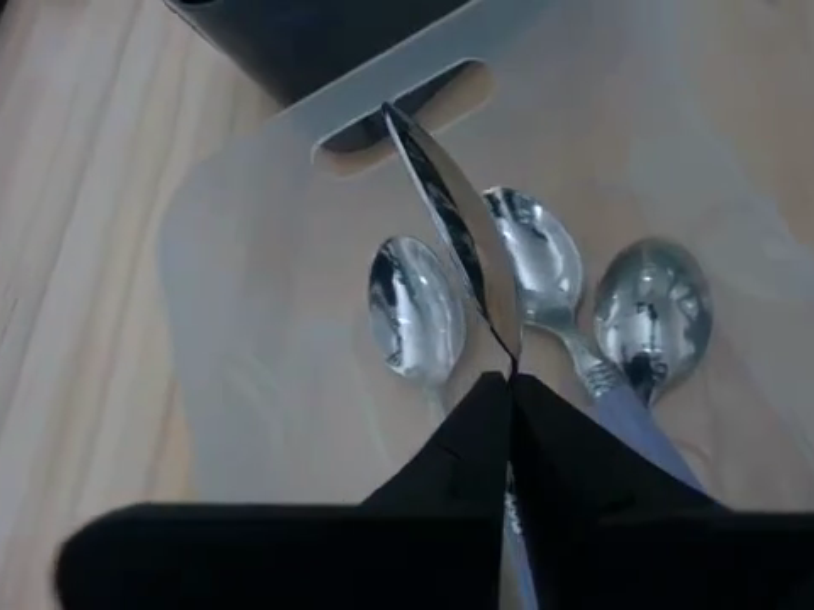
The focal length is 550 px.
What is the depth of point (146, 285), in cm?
24.0
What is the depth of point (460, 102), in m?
0.223
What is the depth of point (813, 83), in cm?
18.3
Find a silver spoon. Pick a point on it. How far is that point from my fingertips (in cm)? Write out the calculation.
Where the fingertips would meet: pixel (517, 406), depth ≈ 11.0 cm
Silver spoon: pixel (653, 299), depth ≈ 16.7 cm
Forward = object depth - fingertip depth = 16.7 - 11.0 = 5.7 cm
Right of the fingertips ≈ 4.7 cm
Down from the fingertips ≈ -2.2 cm
Straight-line distance = √(forward² + right² + down²) = √(5.7² + 4.7² + (-2.2)²) = 7.7 cm
